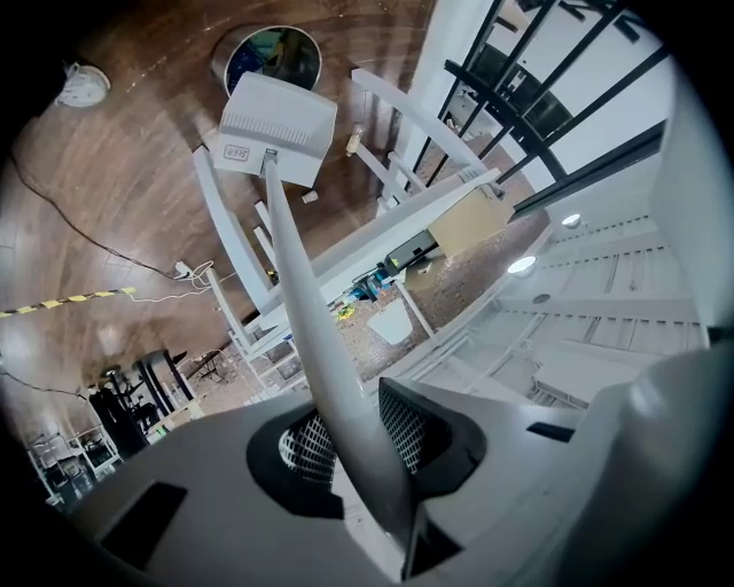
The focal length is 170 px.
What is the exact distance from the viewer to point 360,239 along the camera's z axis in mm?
381

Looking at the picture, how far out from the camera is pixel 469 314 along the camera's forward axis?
332.1 cm

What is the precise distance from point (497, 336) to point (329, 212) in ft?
10.449

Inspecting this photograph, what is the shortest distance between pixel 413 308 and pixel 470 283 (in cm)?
146.8

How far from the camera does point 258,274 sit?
1.252ft

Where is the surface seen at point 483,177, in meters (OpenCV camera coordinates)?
(0.331, -0.328, 0.383)

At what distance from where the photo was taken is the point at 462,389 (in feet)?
7.775

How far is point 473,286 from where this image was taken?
3447 millimetres

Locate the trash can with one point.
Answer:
(272, 57)

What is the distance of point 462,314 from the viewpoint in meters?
3.375

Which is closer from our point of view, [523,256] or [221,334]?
[221,334]

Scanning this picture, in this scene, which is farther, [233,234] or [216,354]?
[216,354]

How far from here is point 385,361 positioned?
3.392m

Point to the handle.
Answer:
(302, 299)

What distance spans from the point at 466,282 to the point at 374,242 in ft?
12.249

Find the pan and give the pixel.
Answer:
[275, 125]

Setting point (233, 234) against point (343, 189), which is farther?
point (343, 189)

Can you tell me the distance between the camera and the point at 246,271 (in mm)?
374

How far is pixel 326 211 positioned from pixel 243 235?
117.2cm

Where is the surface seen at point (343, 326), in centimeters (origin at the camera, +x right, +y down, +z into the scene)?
(-45.1, 66.6, 333.5)
